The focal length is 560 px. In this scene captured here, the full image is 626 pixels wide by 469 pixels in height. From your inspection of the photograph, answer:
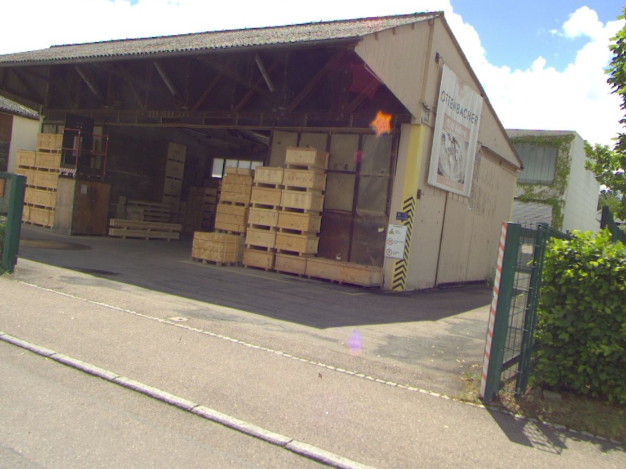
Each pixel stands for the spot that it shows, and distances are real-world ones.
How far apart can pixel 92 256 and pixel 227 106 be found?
22.1ft

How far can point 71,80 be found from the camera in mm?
20791

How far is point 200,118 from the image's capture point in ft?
63.0

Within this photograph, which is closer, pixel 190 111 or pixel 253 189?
pixel 253 189

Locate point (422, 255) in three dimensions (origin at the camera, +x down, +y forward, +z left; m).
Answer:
(0.59, 15.68, -3.12)

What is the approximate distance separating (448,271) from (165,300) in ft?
33.4

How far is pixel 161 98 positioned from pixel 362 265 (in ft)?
34.5

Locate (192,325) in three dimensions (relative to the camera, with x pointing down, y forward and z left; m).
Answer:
(1.21, 7.74, 1.65)

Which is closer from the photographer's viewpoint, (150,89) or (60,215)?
(150,89)

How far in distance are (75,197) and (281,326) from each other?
49.3 feet

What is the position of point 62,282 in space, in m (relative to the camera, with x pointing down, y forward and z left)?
(0.84, 10.18, 4.44)

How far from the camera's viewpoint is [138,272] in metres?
12.9

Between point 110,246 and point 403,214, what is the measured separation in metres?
10.1

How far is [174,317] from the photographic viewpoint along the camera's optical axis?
8.13 meters

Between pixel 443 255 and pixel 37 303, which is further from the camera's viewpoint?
pixel 443 255

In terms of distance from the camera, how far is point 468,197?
1797 cm

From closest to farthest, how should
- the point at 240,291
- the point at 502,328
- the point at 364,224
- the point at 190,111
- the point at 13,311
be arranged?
the point at 502,328
the point at 13,311
the point at 240,291
the point at 364,224
the point at 190,111

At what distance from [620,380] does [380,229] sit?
10.1 m

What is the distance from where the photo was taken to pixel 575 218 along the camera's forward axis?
4183 cm

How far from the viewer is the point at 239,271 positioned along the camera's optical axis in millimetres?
15726

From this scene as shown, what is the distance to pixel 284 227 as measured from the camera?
16.0 m

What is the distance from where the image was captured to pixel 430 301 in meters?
13.8

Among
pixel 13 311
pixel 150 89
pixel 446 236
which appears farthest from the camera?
pixel 150 89
